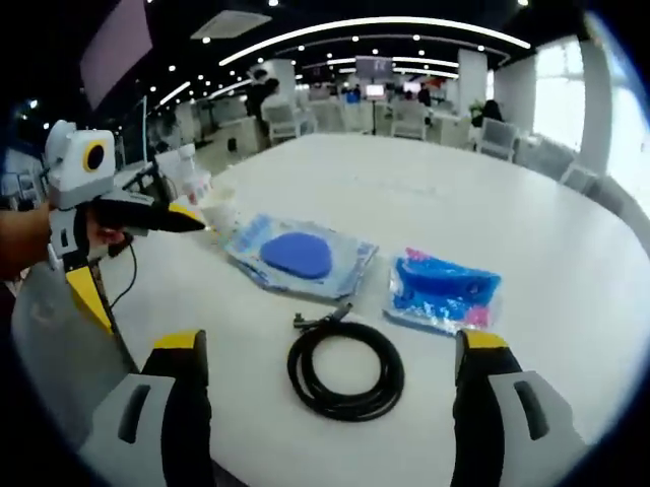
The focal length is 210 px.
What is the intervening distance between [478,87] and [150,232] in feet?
19.675

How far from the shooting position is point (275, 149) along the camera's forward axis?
899 millimetres

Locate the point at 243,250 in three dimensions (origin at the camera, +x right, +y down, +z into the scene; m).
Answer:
(-0.133, 0.017, 0.316)

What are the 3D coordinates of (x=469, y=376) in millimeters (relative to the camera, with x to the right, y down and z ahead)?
(59, 58, 62)

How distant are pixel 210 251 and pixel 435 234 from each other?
1.278 ft

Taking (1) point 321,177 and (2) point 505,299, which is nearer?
(2) point 505,299

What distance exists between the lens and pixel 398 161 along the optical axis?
0.640 m

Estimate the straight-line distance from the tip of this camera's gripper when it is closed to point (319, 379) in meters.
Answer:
0.092

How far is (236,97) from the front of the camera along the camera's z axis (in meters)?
4.177

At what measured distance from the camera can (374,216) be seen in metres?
0.389

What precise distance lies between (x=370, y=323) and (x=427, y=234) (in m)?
0.192

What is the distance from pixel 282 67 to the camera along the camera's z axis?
13.373ft

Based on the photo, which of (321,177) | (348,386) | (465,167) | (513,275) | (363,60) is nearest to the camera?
(348,386)

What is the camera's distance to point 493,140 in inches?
68.16

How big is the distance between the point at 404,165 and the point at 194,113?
549.6cm

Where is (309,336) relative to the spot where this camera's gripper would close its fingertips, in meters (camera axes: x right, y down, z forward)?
(-0.032, 0.043, 0.074)

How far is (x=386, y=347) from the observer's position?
18.4 cm

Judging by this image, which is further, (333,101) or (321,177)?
(333,101)

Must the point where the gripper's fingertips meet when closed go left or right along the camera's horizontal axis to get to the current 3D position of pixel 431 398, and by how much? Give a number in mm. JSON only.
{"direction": "right", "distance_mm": 83}

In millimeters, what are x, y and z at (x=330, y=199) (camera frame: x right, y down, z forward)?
(3, -85, 452)

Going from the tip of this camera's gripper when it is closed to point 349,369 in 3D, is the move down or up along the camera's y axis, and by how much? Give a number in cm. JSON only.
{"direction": "down", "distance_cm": 7.0}

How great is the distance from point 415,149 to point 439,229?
22.68 inches

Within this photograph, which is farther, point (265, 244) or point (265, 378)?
point (265, 244)

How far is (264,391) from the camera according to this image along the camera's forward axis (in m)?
0.162

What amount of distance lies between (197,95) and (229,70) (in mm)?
1014

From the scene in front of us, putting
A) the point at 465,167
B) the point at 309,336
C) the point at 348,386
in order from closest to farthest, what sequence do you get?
the point at 348,386 < the point at 309,336 < the point at 465,167

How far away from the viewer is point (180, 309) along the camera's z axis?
0.782 feet
